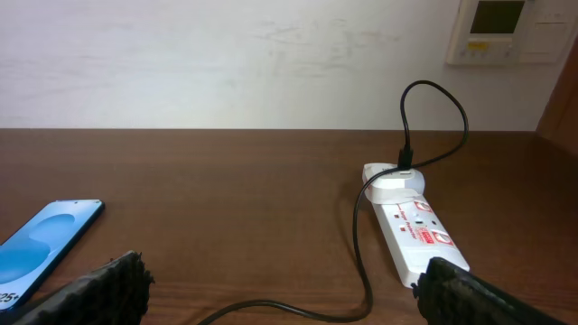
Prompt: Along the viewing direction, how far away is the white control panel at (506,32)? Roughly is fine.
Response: About 0.54 m.

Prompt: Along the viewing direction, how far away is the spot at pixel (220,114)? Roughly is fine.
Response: About 0.61 m.

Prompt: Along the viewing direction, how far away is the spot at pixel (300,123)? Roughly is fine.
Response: About 0.62 m.

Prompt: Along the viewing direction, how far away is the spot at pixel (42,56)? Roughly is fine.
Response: About 0.55 m.

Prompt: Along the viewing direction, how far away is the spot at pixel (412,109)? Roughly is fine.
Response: About 0.62 m.

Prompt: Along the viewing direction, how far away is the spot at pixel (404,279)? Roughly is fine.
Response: About 0.29 m.

